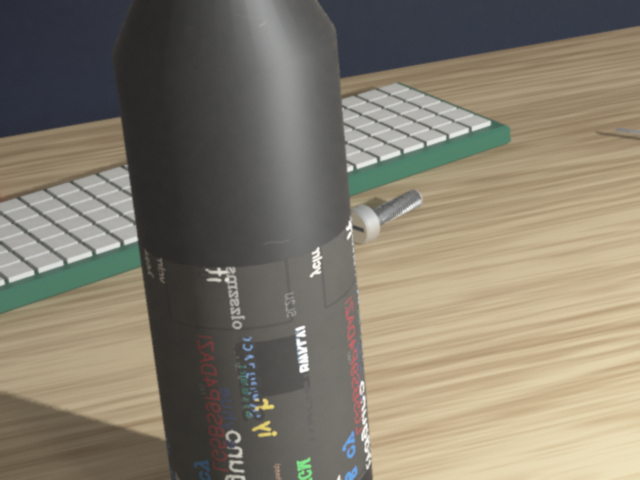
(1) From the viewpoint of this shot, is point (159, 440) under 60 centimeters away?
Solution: no
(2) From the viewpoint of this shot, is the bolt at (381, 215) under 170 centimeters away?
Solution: yes
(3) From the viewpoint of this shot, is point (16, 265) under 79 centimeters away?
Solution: no
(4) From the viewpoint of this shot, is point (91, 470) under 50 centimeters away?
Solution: no
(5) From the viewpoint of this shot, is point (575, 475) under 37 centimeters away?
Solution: no
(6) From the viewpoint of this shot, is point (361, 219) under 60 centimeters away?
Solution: no
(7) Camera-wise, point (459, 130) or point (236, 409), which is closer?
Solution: point (236, 409)
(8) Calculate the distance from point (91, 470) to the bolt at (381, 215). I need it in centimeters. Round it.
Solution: 29
